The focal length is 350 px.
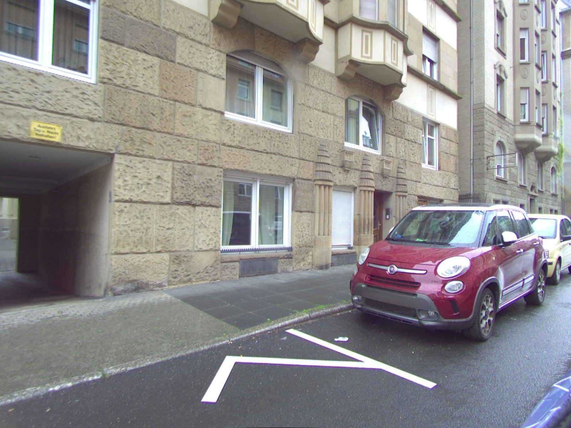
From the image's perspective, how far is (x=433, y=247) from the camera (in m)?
4.53

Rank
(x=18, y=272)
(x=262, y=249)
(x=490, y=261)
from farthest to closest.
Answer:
(x=18, y=272), (x=262, y=249), (x=490, y=261)

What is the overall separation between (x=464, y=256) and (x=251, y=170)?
4624 millimetres

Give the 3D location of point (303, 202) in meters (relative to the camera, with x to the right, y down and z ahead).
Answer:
(0.45, -0.27, 8.64)

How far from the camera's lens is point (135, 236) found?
6.00 meters

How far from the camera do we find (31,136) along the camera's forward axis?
504 cm

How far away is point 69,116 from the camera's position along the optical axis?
5.35 meters

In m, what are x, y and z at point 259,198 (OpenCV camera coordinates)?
(-0.63, -0.36, 8.69)

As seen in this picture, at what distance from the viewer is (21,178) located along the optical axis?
366 inches

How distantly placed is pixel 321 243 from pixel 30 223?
10.7 metres

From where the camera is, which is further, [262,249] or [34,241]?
[34,241]

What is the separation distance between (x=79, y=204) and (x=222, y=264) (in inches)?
138

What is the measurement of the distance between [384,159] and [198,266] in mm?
6756

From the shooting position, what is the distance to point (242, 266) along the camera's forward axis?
302 inches

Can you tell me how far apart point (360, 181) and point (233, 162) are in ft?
14.0

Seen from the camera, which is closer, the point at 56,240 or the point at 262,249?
the point at 262,249

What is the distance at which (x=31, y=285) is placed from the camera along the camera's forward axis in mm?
9203

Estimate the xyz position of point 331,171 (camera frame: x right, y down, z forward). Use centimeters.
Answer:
(119, -106, 919)

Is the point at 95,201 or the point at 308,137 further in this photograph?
the point at 308,137

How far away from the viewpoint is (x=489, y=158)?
16694 millimetres

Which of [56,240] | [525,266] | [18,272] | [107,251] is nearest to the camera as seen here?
[525,266]

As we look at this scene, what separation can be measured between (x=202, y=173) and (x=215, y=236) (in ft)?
3.98

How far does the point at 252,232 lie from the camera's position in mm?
7888
